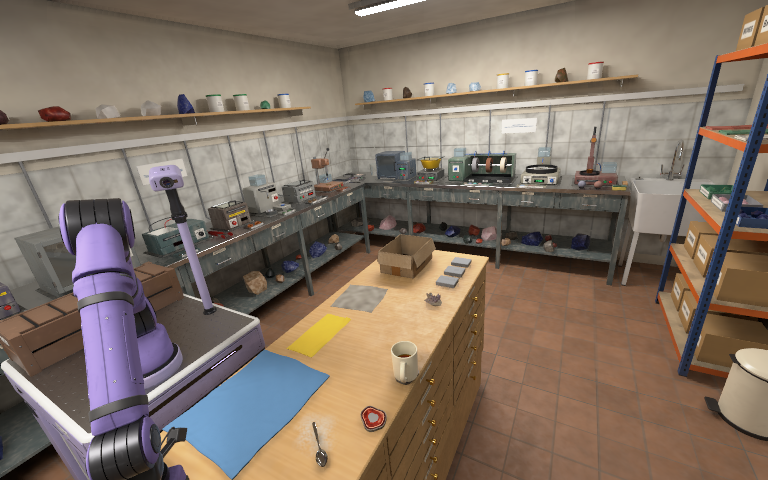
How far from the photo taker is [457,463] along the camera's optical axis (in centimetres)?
165.6

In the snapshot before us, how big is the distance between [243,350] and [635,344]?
2.531m

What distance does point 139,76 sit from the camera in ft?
7.694

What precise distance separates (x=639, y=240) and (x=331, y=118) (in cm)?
361.7

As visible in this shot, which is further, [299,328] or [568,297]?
[568,297]

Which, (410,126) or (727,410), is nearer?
(727,410)

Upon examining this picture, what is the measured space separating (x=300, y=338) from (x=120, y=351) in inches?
30.22

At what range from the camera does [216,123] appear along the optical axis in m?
2.876

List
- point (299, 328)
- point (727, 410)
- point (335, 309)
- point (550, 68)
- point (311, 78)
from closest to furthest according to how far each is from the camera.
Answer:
point (299, 328)
point (335, 309)
point (727, 410)
point (550, 68)
point (311, 78)

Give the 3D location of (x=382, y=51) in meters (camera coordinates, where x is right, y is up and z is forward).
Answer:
(-0.017, 2.197, 3.887)

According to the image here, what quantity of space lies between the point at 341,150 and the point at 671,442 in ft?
13.283

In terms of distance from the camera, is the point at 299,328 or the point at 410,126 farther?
the point at 410,126

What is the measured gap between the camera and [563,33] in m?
3.027

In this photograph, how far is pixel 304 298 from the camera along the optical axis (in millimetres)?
3276

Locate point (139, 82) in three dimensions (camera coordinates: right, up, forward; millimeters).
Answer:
(-1722, 1109, 2349)

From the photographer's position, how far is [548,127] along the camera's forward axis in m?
3.328

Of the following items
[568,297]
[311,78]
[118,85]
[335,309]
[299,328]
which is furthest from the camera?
[311,78]

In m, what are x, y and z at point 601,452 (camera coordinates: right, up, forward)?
(1.075, -1.050, 1.648)

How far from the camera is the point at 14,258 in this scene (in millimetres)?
1908

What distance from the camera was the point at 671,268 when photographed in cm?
322.3

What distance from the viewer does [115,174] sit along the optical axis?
89.84 inches

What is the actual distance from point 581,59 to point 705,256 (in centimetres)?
199.9

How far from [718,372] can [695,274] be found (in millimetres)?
580
